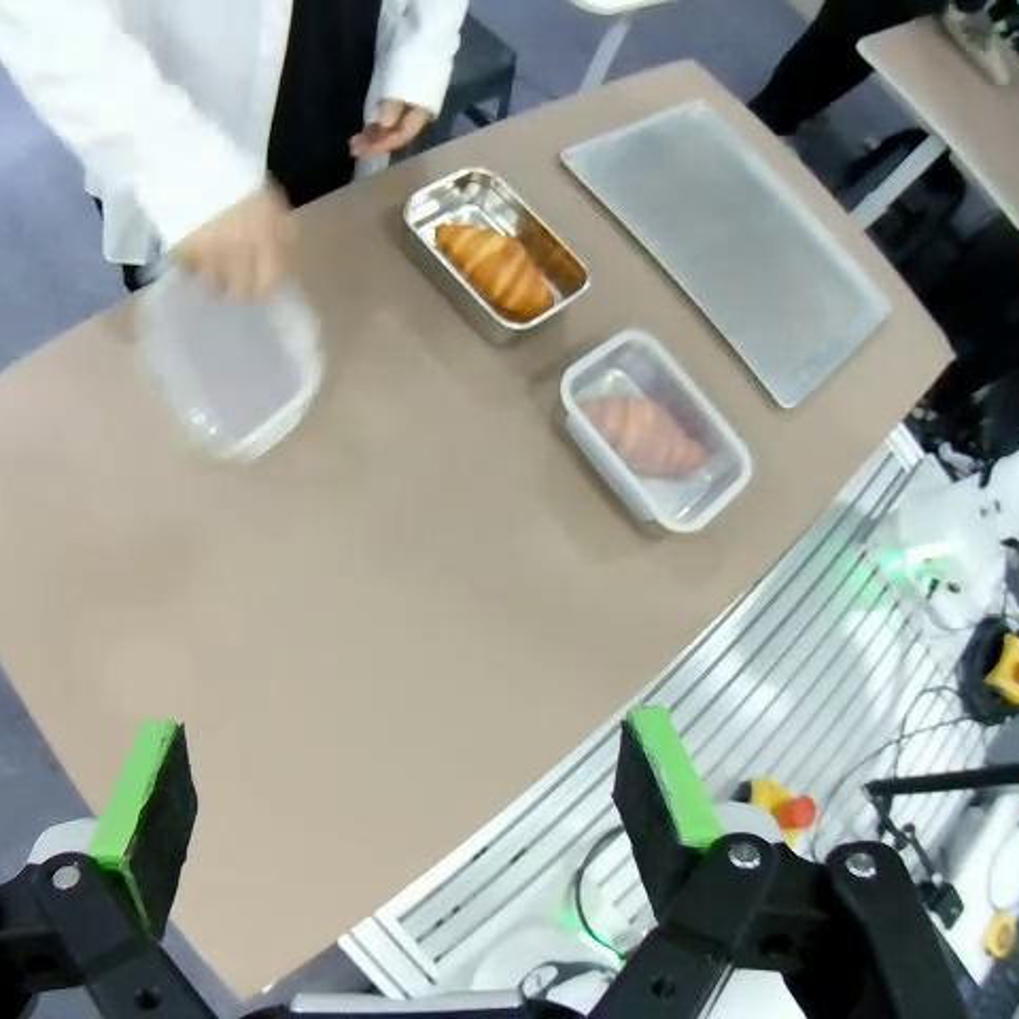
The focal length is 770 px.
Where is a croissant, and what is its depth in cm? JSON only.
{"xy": [493, 260], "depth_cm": 73.6}
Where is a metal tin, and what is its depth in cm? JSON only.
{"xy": [474, 196], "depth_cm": 78.5}
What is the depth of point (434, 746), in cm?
63.4
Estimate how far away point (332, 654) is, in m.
0.643
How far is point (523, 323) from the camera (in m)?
0.704
